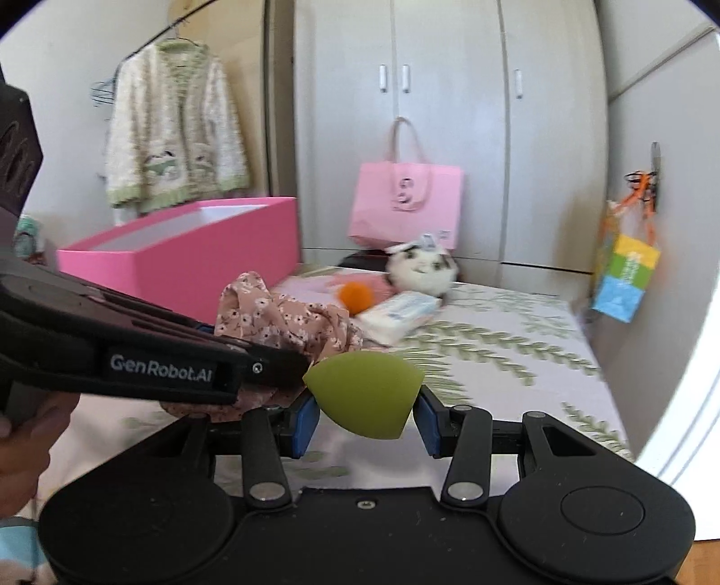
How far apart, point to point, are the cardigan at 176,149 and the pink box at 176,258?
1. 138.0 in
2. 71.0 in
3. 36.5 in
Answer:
3. 36.5 in
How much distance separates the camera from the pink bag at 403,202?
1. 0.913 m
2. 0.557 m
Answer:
1. 0.913 m
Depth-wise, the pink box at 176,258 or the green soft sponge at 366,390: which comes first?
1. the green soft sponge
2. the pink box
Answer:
1. the green soft sponge
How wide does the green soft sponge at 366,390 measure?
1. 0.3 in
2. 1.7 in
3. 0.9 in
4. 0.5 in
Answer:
2. 1.7 in
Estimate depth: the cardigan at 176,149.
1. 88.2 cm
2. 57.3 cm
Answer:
1. 88.2 cm
